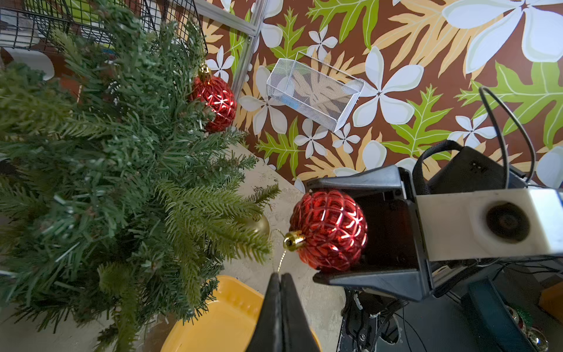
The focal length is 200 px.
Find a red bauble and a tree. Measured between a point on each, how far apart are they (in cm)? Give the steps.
Red bauble: at (327, 235), depth ≈ 11.9 cm
Tree: at (124, 207), depth ≈ 14.2 cm
Offset across the image ≈ 14.1 cm
Depth offset = 14.2 - 11.9 = 2.3 cm
Total distance = sqrt(offset across the image^2 + depth offset^2) = sqrt(14.1^2 + 2.3^2) = 14.3 cm
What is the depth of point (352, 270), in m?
0.133
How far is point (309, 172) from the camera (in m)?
0.822
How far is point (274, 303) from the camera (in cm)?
7.4
